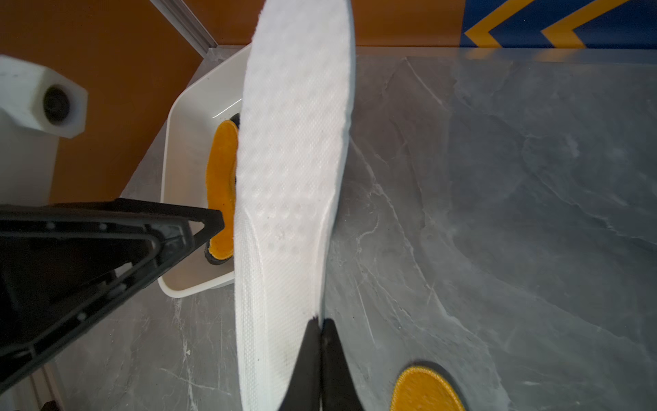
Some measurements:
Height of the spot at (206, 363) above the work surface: 0 centimetres
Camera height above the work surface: 28 centimetres
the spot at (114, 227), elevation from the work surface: 22 centimetres
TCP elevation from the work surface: 18 centimetres
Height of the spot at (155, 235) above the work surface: 21 centimetres
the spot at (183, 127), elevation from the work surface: 5 centimetres
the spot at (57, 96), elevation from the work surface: 24 centimetres
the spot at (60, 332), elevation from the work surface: 22 centimetres
